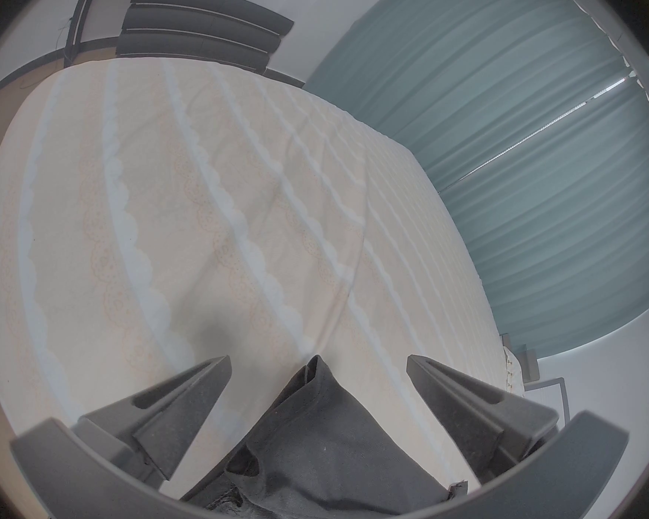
Question: Tell me how far into the scene the point at <495, 311> sits, measured from the camera. No need to be exact.
Answer: Measured from the camera, the point at <495, 311> is 49 inches away.

Question: Say the depth of the point at <373, 303>. No need to be exact.
Answer: The point at <373, 303> sits 8 inches from the camera.

Question: Let me know the depth of the point at <341, 248>. No need to be exact.
Answer: The point at <341, 248> sits 8 inches from the camera.

